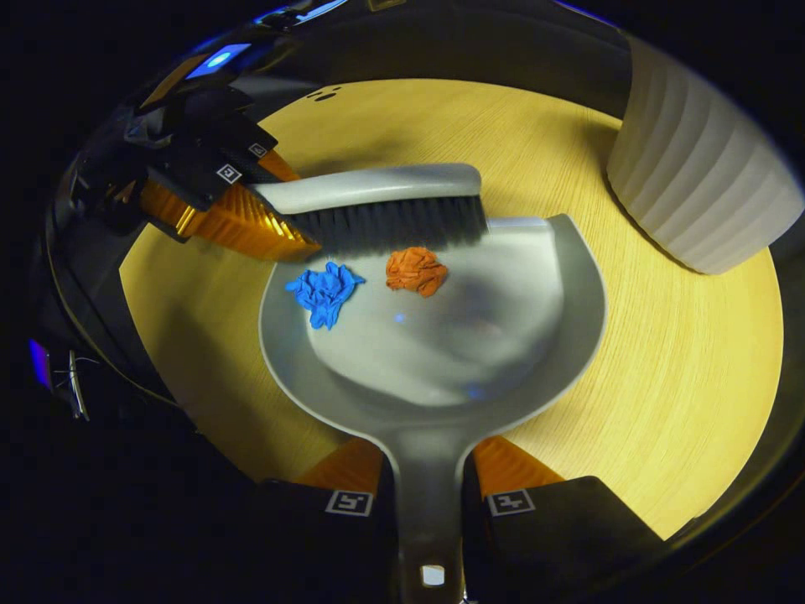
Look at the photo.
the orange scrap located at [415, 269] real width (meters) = 0.038
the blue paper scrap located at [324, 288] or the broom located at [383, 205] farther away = blue paper scrap
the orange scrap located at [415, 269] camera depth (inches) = 6.4
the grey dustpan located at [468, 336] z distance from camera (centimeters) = 15.2
